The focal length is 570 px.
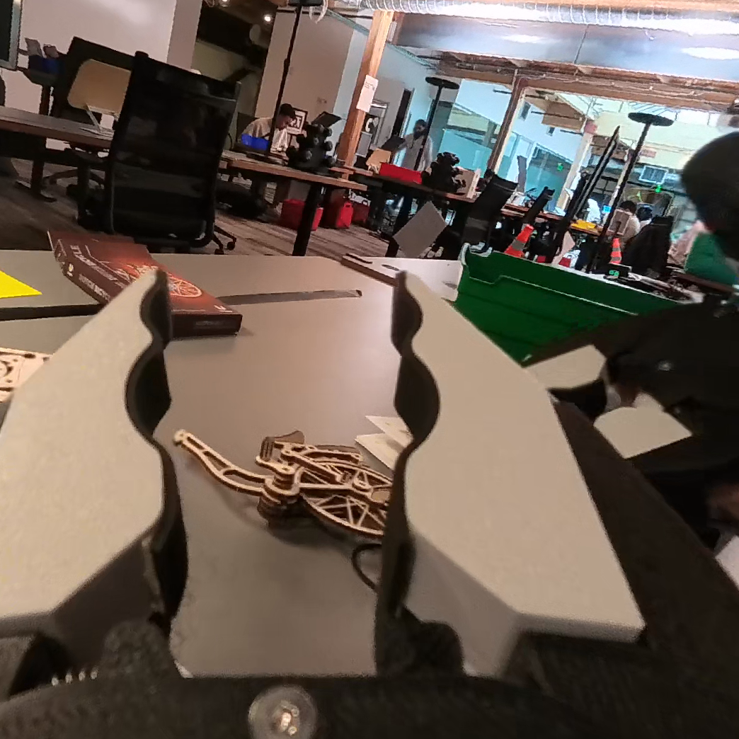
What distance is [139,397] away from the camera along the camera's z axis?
0.091 m

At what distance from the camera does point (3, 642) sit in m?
0.057

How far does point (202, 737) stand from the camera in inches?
1.95

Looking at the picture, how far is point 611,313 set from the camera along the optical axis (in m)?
0.509

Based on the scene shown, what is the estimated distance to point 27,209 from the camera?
3478 millimetres

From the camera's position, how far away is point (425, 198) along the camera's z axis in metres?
4.797

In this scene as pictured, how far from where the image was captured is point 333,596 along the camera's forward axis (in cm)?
23.9

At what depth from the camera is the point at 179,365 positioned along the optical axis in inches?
15.53

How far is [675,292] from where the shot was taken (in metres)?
1.841
